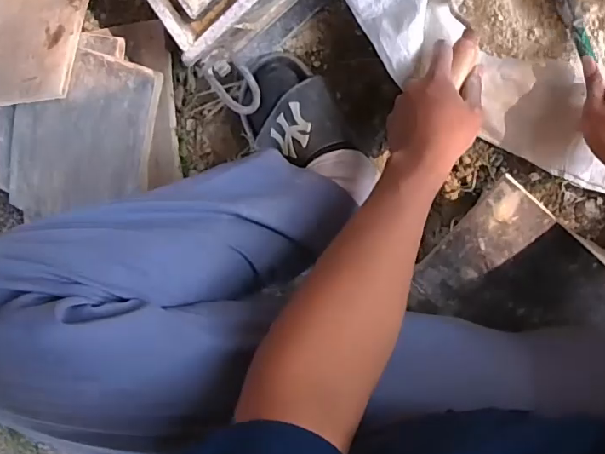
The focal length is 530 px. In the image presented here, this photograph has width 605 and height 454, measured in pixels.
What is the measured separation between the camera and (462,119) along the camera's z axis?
0.475m

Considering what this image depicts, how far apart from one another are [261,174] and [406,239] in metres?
0.166

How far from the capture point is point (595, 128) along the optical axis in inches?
17.53

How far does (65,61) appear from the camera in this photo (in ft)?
1.928

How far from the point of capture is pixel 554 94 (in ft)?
1.726

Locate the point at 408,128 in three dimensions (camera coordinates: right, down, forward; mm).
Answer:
(101, -95, 492)

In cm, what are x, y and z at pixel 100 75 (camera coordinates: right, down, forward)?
(-26.7, -17.3, 61.6)

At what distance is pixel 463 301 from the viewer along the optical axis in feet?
1.718

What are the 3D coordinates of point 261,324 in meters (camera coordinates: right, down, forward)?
(-0.032, 0.072, 0.386)

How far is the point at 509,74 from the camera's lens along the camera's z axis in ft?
1.782

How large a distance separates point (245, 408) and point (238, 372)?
1.03 inches

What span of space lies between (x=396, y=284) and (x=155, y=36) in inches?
17.91

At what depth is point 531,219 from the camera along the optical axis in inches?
18.86

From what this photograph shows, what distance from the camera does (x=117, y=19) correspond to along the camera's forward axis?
0.655 m

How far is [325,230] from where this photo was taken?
19.95 inches
